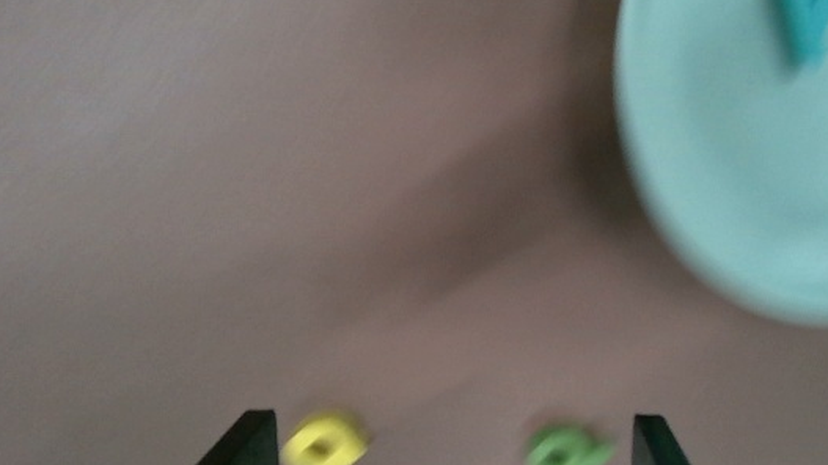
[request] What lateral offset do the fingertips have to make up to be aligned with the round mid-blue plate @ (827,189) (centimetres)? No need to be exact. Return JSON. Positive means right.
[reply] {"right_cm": 13}
